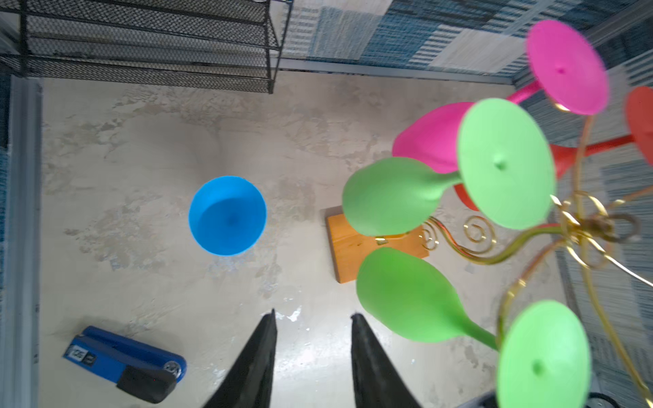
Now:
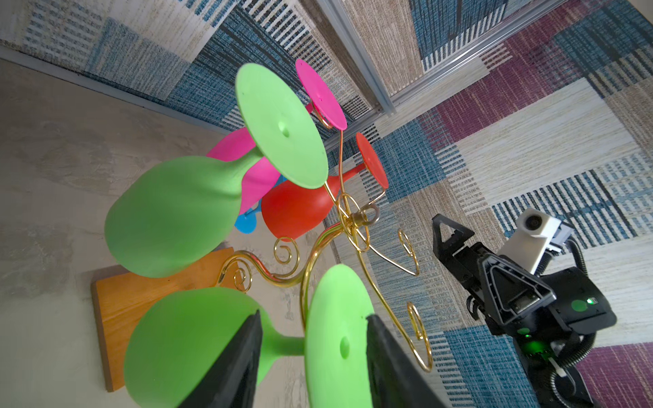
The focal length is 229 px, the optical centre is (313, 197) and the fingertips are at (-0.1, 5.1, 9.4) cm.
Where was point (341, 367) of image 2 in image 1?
[530, 381]
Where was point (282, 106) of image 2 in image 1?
[502, 133]
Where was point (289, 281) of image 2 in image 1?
[479, 259]
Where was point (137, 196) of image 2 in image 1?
[361, 186]
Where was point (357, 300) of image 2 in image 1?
[562, 339]
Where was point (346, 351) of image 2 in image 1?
[540, 370]
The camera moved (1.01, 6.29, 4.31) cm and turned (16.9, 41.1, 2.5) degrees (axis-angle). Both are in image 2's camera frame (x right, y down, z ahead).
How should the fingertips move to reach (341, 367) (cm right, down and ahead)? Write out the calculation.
Match in image 1: (530, 381)
Lens distortion: small, but non-square pixels can throw off triangulation
Depth by eye ≈ 10.6 cm
Right of the camera ≈ 1.3 cm
Down from the camera ≈ 7.4 cm
From the fingertips = (right, down, depth) − fingertips = (1.3, 7.4, 10.6) − (-0.1, 5.1, 9.4) = (1.4, 2.3, 1.2) cm
Between the fingers? no
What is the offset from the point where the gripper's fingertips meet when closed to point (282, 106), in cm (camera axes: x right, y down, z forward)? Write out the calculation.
Match in image 1: (502, 133)
Lens distortion: small
Corrected for the turn = (502, 133) rotated by (-16.9, -41.1, -2.5) degrees = (303, 208)
Shift in y = 208 − 106 = 102 px
Pixels from centre = 208 − 197 = 11 px
Depth = (focal length × move down − pixels from centre × move ahead) / shift = (229 × 6.29 − 11 × 4.31) / 102 = (1440.41 − 47.41) / 102 = 1393 / 102 = 13.7 cm
Right of the camera ≈ -1.9 cm
Down from the camera ≈ -5.1 cm
From the fingertips = (right, down, depth) − fingertips = (-1.9, -5.1, 13.7) − (-0.1, 5.1, 9.4) = (-1.8, -10.2, 4.3) cm
Between the fingers? no
